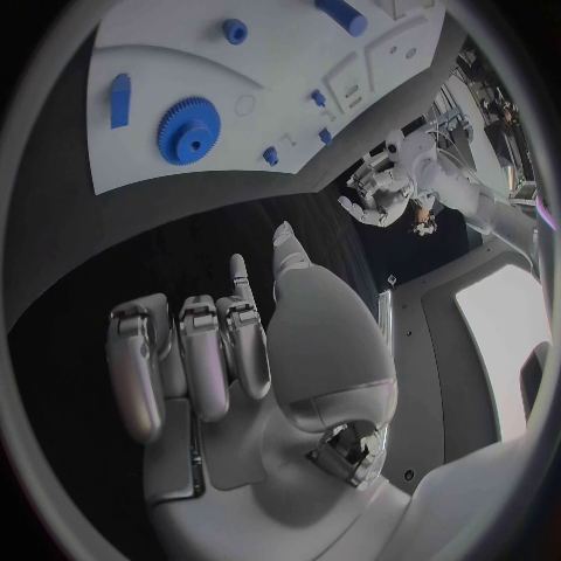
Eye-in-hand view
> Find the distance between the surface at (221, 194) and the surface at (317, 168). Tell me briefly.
About 32.6 cm apart.
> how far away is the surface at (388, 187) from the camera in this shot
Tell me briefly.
Somewhere near 23.3 cm.
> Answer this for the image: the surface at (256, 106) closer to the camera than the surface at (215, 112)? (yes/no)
no
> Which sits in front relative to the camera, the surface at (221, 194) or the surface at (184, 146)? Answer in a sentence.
The surface at (184, 146) is closer.
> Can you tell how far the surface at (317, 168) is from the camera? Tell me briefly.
Depth: 43.6 cm.
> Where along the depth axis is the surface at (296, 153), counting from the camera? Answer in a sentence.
The surface at (296, 153) sits about 27.5 cm away.
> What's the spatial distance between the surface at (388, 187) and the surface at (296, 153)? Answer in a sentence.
It's about 18.9 cm.
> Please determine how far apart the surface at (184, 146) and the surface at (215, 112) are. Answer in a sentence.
The distance is about 3.7 cm.
